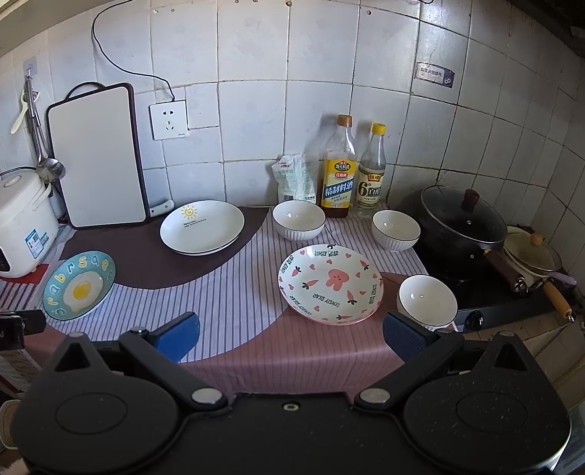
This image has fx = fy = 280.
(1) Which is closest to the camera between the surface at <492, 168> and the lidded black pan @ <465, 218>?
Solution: the lidded black pan @ <465, 218>
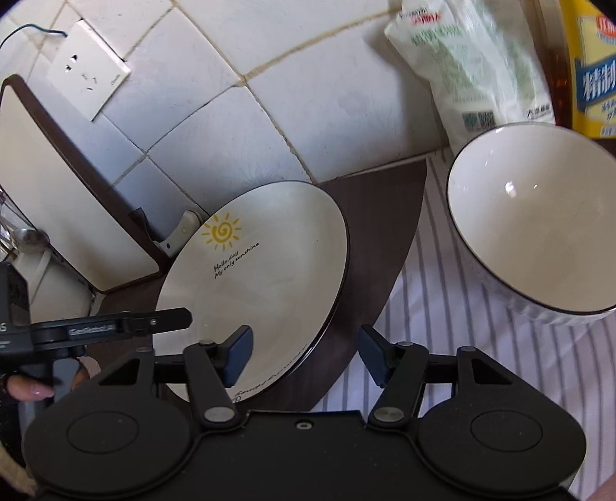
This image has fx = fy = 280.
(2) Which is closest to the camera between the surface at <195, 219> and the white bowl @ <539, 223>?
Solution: the white bowl @ <539, 223>
